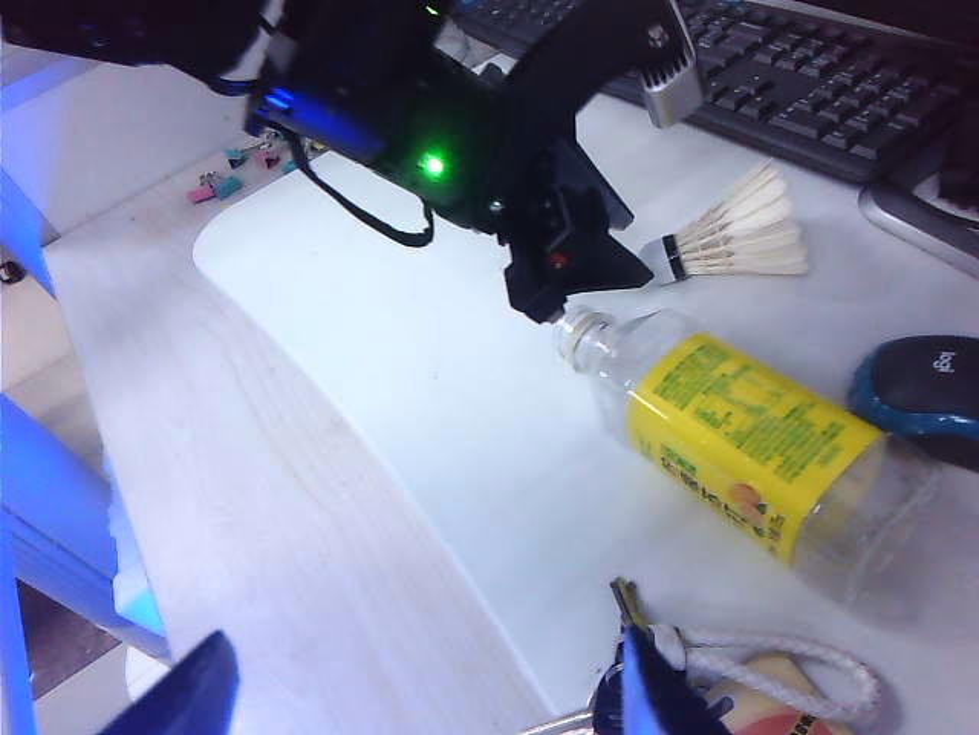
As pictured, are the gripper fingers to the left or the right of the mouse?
left

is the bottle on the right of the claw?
yes

